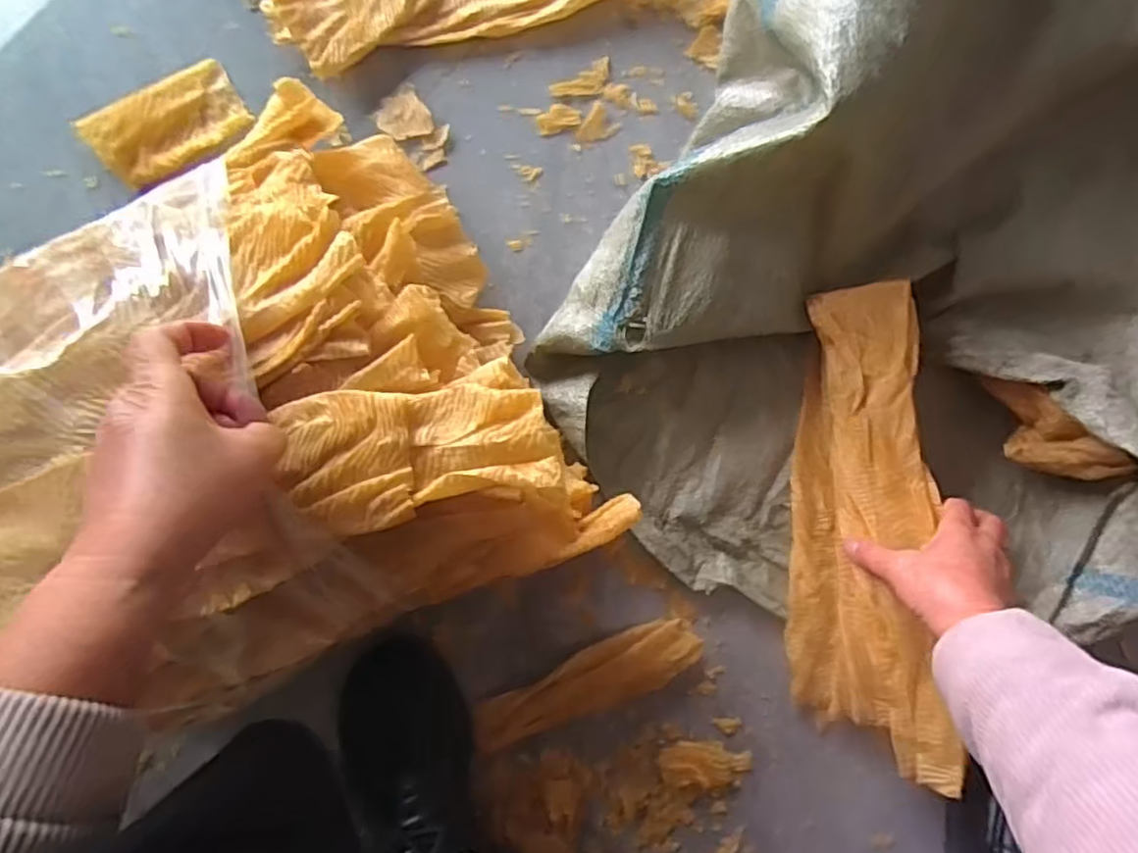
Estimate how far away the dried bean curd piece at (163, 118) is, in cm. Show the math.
Endpoints: (99, 160), (238, 94)
Actual size ≈ 12.8 cm
Size in pixels = √((238 − 99)² + (160 − 94)²) = 154 px
Focal length ≈ 670 px
Depth = focal length × actual size / size in pixels = 670 × 12.8 / 154 = 55.7 cm
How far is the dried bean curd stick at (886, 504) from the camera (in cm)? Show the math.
Endpoints: (863, 284), (910, 780)
Actual size ≈ 38.5 cm
Size in pixels = √((910 − 863)² + (780 − 284)²) = 498 px
Depth = focal length × actual size / size in pixels = 670 × 38.5 / 498 = 51.8 cm
